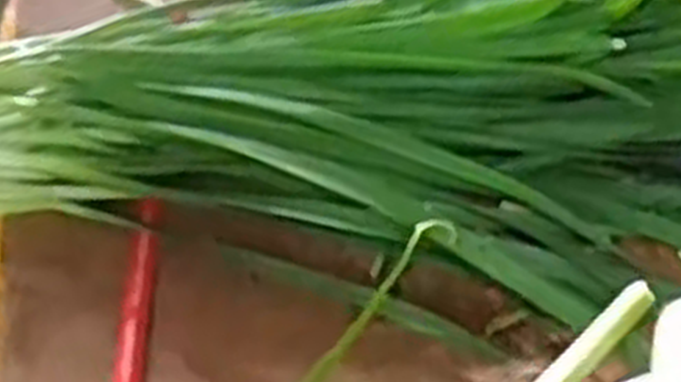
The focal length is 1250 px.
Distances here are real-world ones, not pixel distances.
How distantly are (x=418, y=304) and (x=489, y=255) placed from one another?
0.141ft

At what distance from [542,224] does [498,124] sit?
0.053 metres

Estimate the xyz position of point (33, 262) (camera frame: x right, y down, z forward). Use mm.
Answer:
(-147, 34, 603)

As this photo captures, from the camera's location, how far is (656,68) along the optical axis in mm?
620

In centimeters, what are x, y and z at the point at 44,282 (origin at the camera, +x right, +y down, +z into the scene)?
(-13.9, 4.3, 59.4)

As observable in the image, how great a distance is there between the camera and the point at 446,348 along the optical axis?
556 mm

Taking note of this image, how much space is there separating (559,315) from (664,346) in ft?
0.878

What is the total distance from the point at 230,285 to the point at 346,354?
0.221 ft

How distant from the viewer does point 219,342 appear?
56.7 cm

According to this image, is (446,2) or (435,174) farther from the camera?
(446,2)

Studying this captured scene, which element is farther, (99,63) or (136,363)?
(99,63)

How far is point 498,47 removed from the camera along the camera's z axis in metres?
0.618

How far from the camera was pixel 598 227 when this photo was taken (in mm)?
588

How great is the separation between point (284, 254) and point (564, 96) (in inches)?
6.16

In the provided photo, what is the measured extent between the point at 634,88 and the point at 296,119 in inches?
6.56

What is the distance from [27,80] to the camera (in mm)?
618

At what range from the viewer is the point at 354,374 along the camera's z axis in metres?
0.551

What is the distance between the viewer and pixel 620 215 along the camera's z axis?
592 millimetres

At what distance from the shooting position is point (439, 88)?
601mm

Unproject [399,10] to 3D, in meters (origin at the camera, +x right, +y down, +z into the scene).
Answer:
(0.031, -0.095, 0.652)

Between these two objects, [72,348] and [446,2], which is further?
[446,2]
